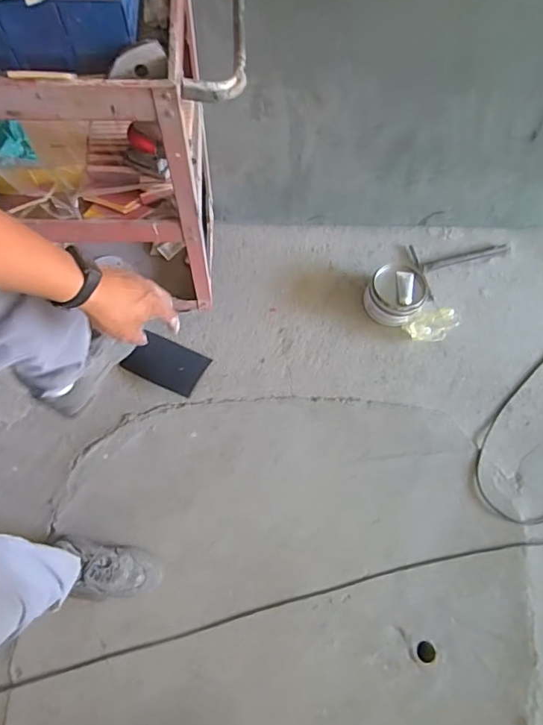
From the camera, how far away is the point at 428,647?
1.124 m

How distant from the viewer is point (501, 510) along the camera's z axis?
1.214m

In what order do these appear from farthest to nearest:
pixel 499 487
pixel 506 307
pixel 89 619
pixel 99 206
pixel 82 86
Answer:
1. pixel 506 307
2. pixel 499 487
3. pixel 89 619
4. pixel 99 206
5. pixel 82 86

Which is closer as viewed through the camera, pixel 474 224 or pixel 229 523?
pixel 229 523

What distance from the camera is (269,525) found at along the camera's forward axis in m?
1.195

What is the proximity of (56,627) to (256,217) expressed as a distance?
117.8 cm

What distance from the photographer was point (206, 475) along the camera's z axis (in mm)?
1227

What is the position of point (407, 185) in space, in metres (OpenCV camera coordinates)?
(0.386, -0.503, 1.394)

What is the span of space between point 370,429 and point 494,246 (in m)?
0.701

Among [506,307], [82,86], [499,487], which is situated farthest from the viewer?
[506,307]

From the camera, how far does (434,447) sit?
4.148 feet

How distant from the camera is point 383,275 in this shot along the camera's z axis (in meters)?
1.348

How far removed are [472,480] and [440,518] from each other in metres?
0.130

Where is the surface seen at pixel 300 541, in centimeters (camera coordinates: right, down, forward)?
(7.1, 43.1, 118.3)

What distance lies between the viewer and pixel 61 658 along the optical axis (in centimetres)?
107.2

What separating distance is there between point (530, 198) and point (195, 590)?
1.400 meters

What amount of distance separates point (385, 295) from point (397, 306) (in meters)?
0.043

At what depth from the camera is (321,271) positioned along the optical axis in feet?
4.733

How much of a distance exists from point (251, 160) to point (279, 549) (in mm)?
997

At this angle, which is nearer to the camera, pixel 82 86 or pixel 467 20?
pixel 82 86

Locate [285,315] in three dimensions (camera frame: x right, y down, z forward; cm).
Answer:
(3.9, -13.5, 138.9)

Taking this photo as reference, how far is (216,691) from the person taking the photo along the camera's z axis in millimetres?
1085

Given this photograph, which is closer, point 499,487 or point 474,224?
point 499,487
